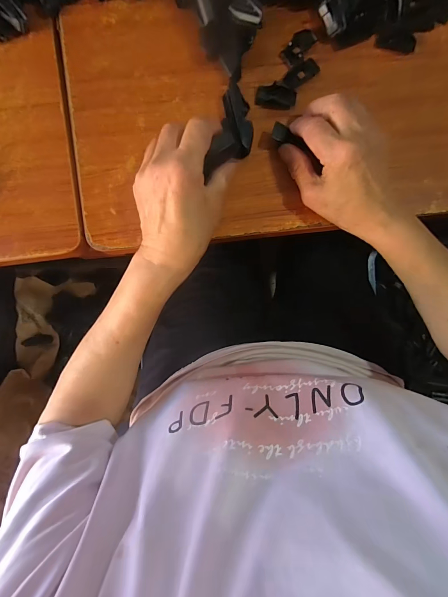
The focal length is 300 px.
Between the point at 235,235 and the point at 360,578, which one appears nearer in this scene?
the point at 360,578

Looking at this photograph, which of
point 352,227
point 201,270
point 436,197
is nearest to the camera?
point 352,227

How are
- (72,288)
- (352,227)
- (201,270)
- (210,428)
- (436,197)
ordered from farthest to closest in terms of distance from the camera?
(72,288), (201,270), (436,197), (352,227), (210,428)

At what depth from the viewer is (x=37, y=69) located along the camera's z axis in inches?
12.72

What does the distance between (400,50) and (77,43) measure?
352 mm

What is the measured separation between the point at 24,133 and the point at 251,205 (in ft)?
0.84

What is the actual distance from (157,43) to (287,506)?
43.8 centimetres

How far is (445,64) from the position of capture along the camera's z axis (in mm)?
345

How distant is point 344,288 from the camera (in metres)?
0.50

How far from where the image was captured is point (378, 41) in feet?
1.10

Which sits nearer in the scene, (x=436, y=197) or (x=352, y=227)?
(x=352, y=227)

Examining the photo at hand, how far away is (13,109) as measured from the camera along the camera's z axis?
325 mm

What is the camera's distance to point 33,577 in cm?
16.9

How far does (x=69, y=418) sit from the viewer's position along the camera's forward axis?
0.950ft

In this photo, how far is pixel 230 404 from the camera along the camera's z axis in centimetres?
26.6

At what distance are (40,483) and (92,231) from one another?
231 mm

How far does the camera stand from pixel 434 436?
226mm

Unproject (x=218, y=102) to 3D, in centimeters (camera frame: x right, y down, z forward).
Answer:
(-0.6, -21.0, 32.5)

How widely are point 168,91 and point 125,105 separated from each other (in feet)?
0.16

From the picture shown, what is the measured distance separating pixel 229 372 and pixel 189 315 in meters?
0.15

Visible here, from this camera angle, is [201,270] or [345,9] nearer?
[345,9]

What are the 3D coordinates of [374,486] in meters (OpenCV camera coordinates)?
(0.095, 0.119, 0.191)

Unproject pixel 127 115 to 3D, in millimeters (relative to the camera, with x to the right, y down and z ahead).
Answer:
(-103, -195, 323)
